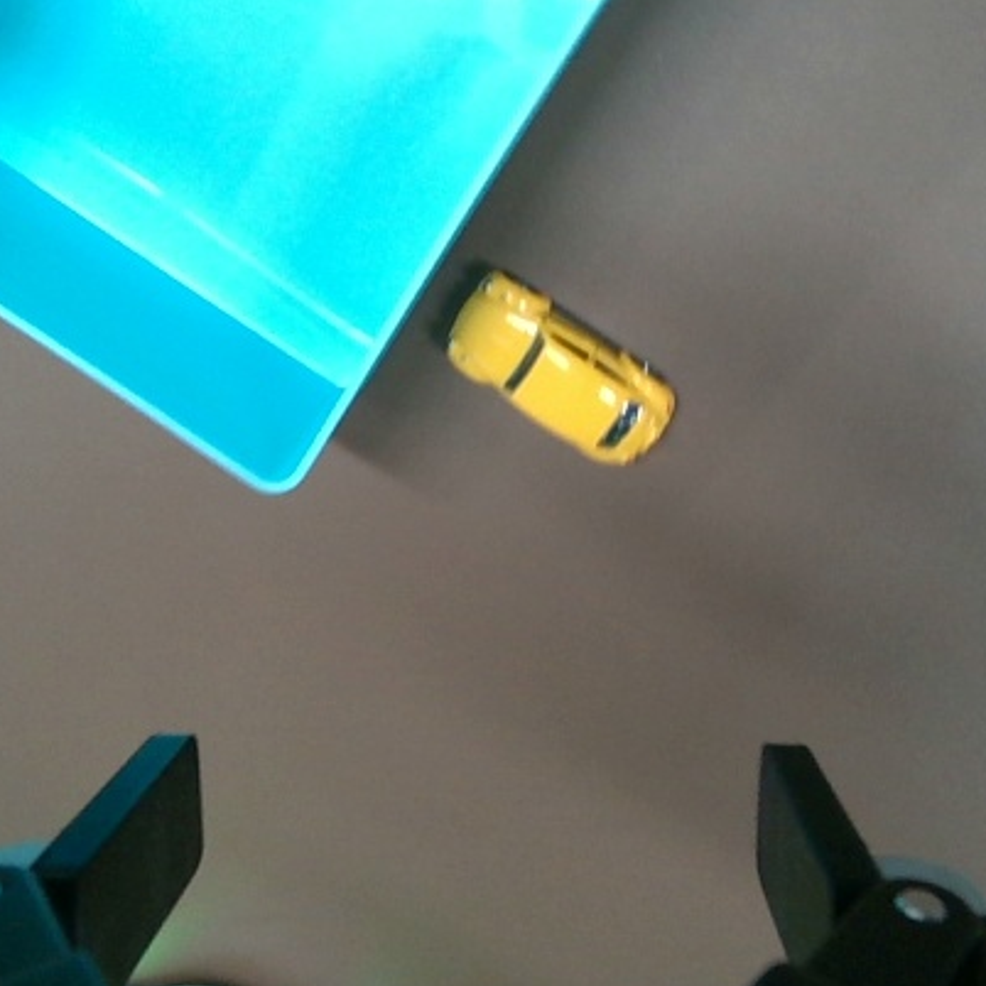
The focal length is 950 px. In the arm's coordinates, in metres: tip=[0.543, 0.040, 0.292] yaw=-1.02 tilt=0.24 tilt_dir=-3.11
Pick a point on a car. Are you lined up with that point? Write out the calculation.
Car: at (594, 396)
Going straight down, the gripper lands at: (587, 403)
Gap right in the image ≈ 0.003 m
Gap up in the image ≈ 0.003 m
Image right, in the arm's axes = (cos(yaw), sin(yaw)) = (cos(-1.02), sin(-1.02)) = (0.523, -0.852)
Image up, in the arm's axes = (-sin(yaw), cos(yaw)) = (0.852, 0.523)
Move = gap right · image right + gap up · image up = 0.003 · (0.523, -0.852) + 0.003 · (0.852, 0.523) = (0.004, -0.001) m
Target = tip + move = (0.543, 0.040) + (0.004, -0.001) = (0.547, 0.039) m
Distance to move = √(0.004² + (-0.001)²) = 0.004 m
Lined up (within 0.02 m)? 0.004 < 0.02, so yes
